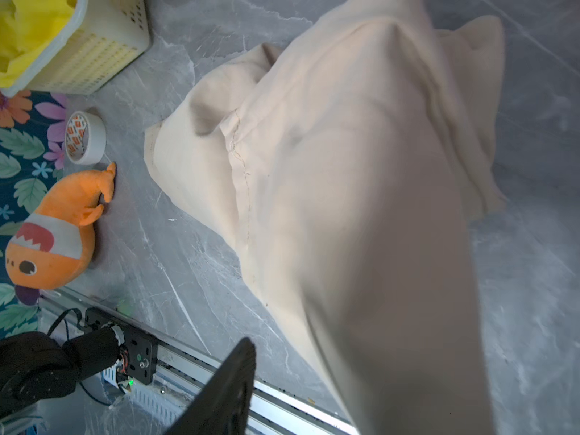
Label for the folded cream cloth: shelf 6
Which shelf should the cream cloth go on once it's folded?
The folded cream cloth should go on shelf 6.
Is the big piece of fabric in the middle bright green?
No, it's cream or beige.
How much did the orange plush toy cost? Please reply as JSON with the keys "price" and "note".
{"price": null, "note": "The photo can't show what the toy cost."}
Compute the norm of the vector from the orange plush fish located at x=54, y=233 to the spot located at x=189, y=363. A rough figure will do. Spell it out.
Three hundred three millimetres.
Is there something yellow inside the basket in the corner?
Yes, there is something bright yellow inside the basket.
